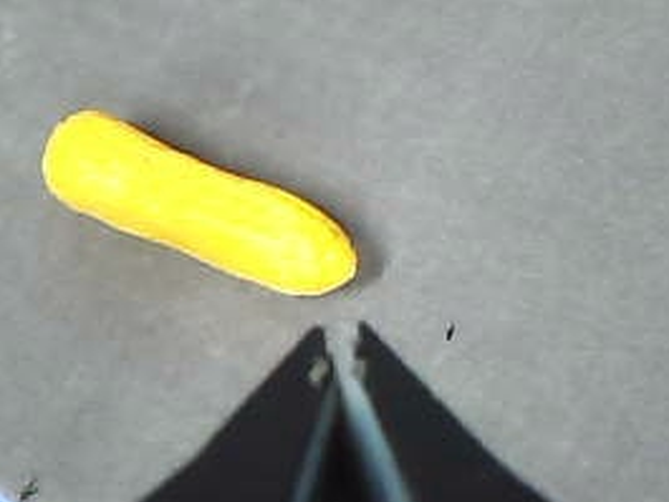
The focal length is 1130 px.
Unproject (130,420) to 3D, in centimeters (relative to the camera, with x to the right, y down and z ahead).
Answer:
(-7.5, 6.2, 42.9)

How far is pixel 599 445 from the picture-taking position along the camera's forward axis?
39.2 centimetres

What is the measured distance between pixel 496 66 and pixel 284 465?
14.74 inches

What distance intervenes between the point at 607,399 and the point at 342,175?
13.2cm

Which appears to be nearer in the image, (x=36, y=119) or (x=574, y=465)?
(x=574, y=465)

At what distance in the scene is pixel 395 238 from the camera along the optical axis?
43.4 cm

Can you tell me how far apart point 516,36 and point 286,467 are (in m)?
0.383

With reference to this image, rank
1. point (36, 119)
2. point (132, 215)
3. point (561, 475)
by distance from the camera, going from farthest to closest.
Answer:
point (36, 119), point (132, 215), point (561, 475)

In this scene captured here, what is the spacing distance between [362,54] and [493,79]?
0.185ft

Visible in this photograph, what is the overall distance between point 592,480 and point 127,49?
10.30 inches

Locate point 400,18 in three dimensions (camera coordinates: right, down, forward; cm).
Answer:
(2.8, -9.7, 47.0)

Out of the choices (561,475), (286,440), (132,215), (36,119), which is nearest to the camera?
(286,440)

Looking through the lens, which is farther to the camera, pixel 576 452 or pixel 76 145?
pixel 76 145

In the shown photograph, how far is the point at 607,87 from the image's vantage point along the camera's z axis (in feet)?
1.444

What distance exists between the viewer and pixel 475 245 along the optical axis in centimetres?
42.7

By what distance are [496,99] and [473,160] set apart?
2.8 centimetres

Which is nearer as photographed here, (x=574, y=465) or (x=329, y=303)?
(x=574, y=465)

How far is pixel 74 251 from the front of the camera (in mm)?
459

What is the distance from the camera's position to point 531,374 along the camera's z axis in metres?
0.405

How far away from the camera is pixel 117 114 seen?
18.85 inches

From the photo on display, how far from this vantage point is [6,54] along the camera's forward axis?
0.502 metres

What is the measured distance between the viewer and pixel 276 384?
112 mm

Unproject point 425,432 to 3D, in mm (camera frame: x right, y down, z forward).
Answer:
(8, 16, 104)
